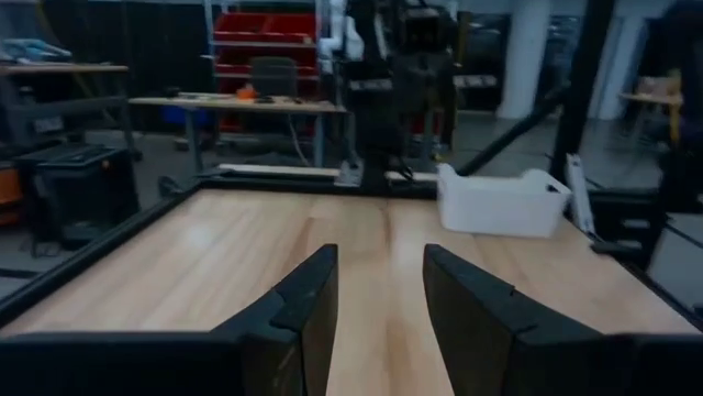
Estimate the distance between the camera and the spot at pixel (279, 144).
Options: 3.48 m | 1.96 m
3.48 m
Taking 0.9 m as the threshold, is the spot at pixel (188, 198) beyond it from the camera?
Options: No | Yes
No
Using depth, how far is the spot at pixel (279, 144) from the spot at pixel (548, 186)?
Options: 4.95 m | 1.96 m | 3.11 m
3.11 m
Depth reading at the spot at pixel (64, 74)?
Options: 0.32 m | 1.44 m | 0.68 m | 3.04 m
3.04 m
